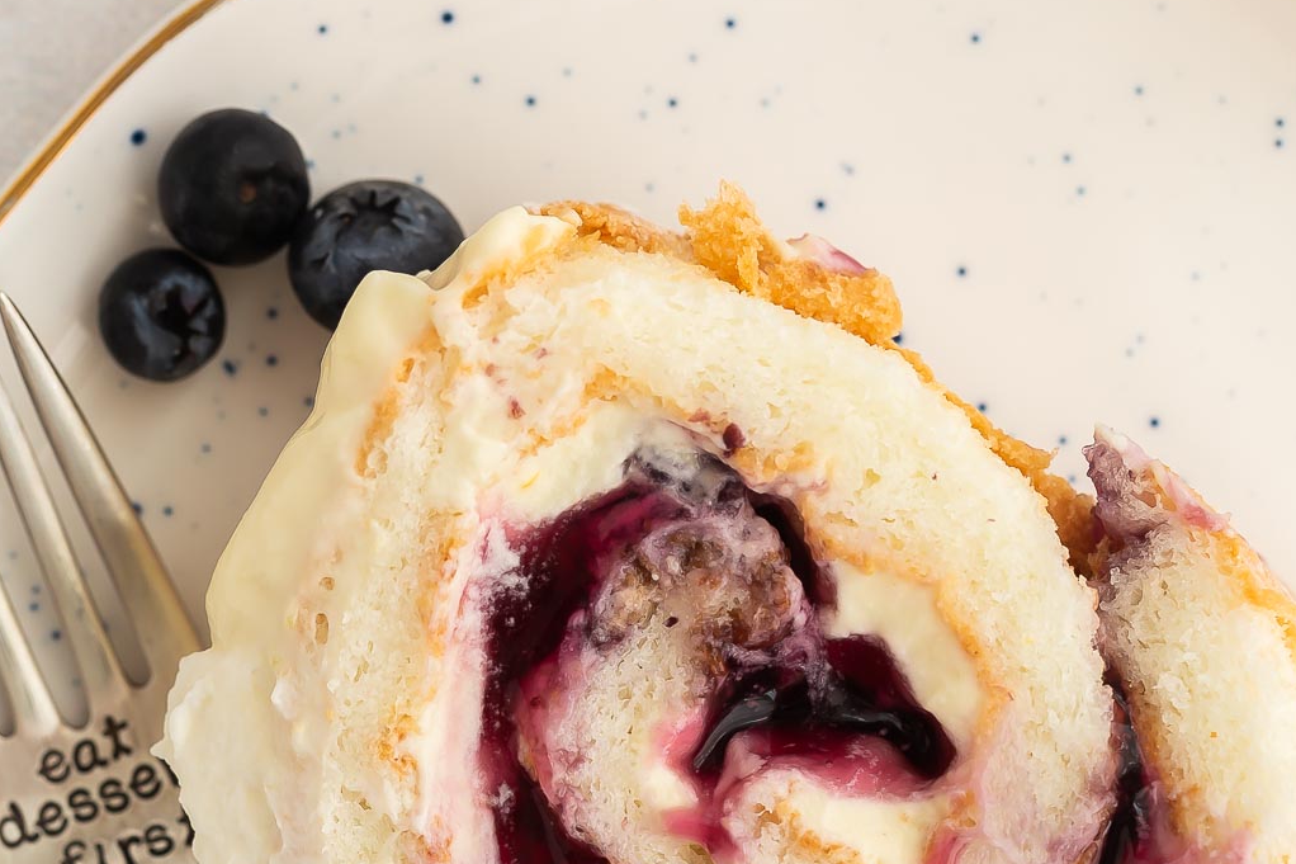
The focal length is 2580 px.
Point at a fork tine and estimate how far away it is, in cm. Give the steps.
Position in the image: (103, 505)
Edges: (3, 294), (171, 674)
Span in pixels = sqrt((171 - 3)**2 + (674 - 294)**2) = 415 px
Physical span ~ 3.7 cm
Distance = focal length * physical span / span in pixels = 2580 * 3.7 / 415 = 23.0 cm
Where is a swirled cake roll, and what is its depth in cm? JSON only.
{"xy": [783, 829], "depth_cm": 20.9}
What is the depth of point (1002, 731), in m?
0.208
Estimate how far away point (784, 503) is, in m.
0.211
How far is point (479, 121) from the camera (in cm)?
23.7
